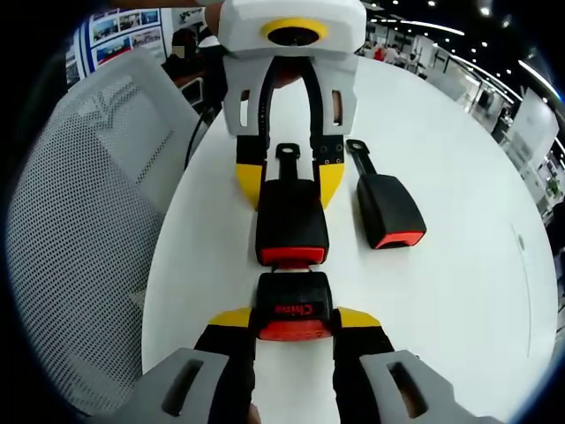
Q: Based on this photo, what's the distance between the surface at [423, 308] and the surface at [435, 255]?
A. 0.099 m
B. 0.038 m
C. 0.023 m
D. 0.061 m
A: D
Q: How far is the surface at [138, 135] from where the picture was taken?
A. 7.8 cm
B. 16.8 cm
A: B
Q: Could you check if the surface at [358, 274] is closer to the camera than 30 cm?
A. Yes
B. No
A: A
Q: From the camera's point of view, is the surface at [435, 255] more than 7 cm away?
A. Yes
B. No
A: A
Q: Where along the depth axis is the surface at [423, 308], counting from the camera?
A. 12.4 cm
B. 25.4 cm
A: A
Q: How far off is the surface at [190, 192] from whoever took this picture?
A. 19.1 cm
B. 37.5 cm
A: A
